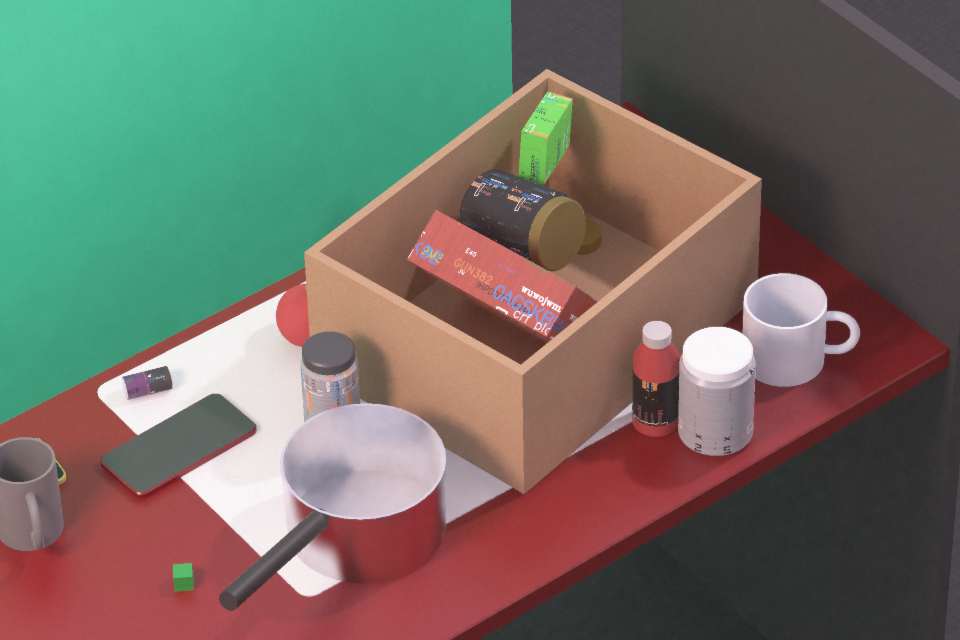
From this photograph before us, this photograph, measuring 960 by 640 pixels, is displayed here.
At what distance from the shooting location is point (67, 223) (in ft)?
14.677

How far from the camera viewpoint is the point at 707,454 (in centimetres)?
414.5

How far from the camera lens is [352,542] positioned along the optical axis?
398.0 centimetres

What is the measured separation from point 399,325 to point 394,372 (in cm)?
7.4

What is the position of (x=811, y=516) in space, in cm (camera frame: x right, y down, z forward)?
(39.4, 23.3, 466.9)

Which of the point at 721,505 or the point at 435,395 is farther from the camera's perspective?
the point at 721,505

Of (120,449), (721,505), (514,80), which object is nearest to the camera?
(120,449)

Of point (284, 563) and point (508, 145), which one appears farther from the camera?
point (508, 145)

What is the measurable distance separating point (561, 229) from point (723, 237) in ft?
0.574

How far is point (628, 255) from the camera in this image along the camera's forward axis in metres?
4.386

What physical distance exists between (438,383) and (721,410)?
29.7 cm

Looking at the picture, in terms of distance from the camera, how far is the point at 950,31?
5786 millimetres

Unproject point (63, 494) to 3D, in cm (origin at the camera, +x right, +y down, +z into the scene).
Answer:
(-43.7, 18.3, 412.8)

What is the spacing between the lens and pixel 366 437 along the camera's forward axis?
4108 mm

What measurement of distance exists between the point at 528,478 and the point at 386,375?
0.194 m

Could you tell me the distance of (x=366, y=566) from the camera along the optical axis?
4.004 meters

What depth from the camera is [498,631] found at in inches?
193.12

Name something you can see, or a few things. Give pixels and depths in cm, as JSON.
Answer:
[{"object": "jar", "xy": [328, 373], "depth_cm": 408.6}, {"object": "phone", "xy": [178, 445], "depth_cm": 416.5}]
